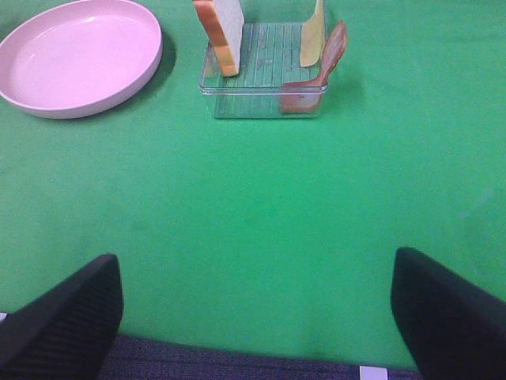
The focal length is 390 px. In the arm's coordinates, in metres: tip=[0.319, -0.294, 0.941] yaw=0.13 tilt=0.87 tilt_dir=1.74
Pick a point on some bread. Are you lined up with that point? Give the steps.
Bread: at (220, 16)
Going straight down, the gripper lands at: (257, 348)
Error right in the picture ≈ -0.036 m
Error up in the picture ≈ 0.317 m
Picture right, in the arm's axes = (cos(yaw), sin(yaw)) = (cos(0.13), sin(0.13)) = (0.992, 0.130)
Picture up, in the arm's axes = (-sin(yaw), cos(yaw)) = (-0.130, 0.992)
Move = error right * picture right + error up * picture up = -0.036 * (0.992, 0.130) + 0.317 * (-0.130, 0.992) = (-0.077, 0.310) m
Goal = tip + move = (0.319, -0.294) + (-0.077, 0.310) = (0.242, 0.016) m
Distance to move = sqrt((-0.077)^2 + 0.310^2) = 0.319 m
Lined up (within 0.02 m)? 0.319 >= 0.02, so no
